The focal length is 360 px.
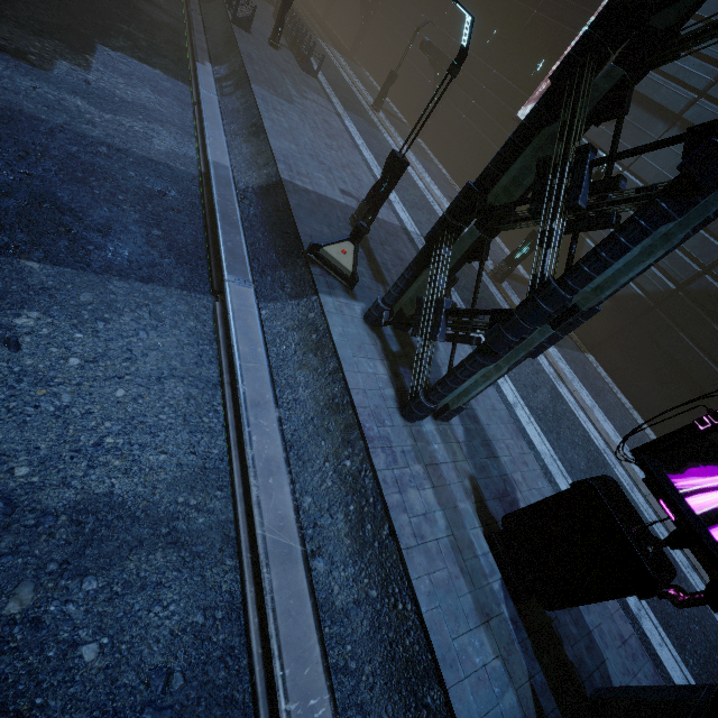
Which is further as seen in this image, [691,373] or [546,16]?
[546,16]

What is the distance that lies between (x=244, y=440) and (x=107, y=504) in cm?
190

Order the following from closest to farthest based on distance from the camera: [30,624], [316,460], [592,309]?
[30,624] → [592,309] → [316,460]

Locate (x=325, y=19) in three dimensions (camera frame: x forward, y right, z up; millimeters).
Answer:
(43625, -4022, 41239)

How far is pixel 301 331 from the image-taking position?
8164 mm

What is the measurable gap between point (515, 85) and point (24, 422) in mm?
27810

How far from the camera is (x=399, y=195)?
643 inches

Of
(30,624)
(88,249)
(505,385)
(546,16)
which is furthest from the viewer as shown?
(546,16)

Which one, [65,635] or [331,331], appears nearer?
[65,635]

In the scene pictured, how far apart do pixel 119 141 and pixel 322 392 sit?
9088mm

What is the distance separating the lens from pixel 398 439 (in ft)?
22.6

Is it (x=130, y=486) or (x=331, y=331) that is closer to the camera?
(x=130, y=486)

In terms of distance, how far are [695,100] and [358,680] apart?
2254 centimetres

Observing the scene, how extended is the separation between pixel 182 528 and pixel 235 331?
3428 mm

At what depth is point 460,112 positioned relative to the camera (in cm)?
2489

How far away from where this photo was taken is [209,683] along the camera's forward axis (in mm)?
4297

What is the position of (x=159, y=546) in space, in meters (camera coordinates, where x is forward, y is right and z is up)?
(4.85, -2.69, -2.54)

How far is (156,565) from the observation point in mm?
4707

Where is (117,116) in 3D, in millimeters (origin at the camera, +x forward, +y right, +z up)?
(10438, -7029, 7062)

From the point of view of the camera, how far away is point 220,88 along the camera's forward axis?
15.4m

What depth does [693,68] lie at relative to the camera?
1472cm

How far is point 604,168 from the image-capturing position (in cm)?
1264

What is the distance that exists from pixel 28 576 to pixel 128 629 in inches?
50.0
